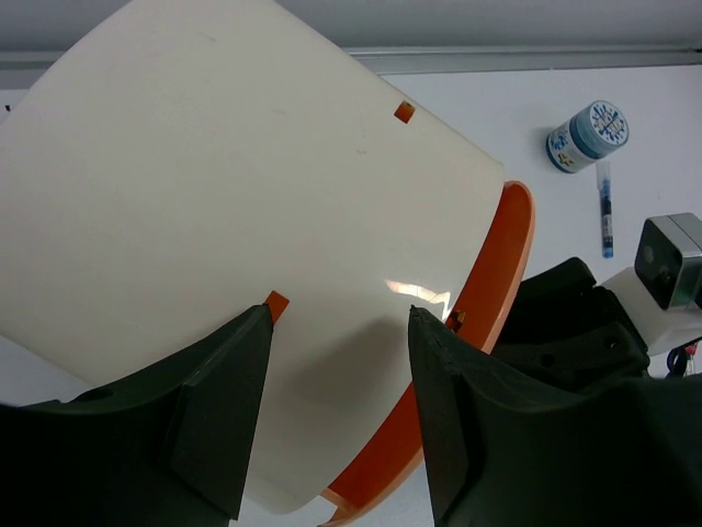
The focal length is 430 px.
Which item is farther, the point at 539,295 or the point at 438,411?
the point at 539,295

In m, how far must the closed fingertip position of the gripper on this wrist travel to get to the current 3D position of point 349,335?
0.015

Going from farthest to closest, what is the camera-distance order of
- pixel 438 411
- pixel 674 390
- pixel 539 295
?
pixel 539 295
pixel 438 411
pixel 674 390

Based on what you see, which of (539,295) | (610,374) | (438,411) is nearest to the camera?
(438,411)

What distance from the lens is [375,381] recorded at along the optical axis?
6.36 inches

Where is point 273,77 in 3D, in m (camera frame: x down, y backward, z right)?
(-0.072, -0.165, -0.031)

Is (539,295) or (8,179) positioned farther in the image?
(539,295)

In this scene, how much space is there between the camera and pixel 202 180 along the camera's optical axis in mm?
153

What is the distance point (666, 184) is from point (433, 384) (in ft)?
2.281

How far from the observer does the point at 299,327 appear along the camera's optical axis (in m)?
0.158

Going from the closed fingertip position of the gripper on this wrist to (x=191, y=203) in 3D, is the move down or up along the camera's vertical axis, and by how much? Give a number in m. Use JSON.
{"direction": "up", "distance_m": 0.040}

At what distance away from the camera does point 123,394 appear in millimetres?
75

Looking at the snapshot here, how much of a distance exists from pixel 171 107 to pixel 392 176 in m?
0.085

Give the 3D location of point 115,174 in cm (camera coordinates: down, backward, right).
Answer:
(-3.1, -14.7, -8.3)

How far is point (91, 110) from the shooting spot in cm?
14.7

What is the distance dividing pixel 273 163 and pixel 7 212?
89 millimetres

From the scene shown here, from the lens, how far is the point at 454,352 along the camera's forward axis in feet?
0.326

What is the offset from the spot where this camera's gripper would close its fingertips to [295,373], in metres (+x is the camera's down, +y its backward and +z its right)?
(0.022, -0.008, -0.015)

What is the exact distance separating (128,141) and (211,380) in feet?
0.330

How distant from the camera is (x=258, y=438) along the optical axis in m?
0.157

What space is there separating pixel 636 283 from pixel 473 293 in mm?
128

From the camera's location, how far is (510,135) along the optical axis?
54.6cm

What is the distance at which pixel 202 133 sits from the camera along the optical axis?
0.155m

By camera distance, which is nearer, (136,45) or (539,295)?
(136,45)

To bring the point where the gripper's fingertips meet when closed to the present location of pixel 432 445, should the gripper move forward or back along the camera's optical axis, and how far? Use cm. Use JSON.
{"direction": "back", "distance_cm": 4.0}

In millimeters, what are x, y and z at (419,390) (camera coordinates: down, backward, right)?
(38, -128, 19)

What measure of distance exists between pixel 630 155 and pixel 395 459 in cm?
62.7
